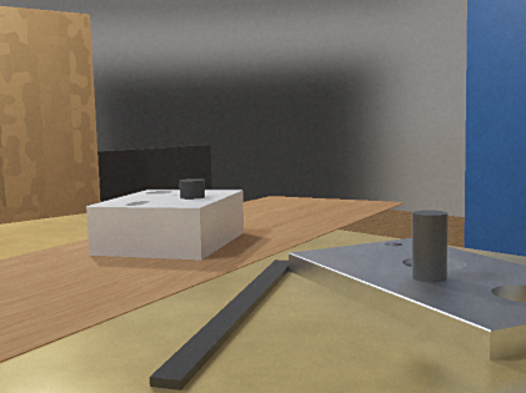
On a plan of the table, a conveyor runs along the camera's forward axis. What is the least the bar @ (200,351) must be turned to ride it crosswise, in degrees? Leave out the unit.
75
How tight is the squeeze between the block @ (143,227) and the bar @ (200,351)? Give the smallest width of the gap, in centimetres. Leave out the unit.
6.3
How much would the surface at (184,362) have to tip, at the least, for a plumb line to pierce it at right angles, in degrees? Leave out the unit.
0
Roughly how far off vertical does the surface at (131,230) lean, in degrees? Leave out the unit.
0
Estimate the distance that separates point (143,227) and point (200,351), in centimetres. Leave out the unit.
23.9
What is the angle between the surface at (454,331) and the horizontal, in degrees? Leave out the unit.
90
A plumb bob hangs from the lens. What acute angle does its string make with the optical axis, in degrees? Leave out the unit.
83
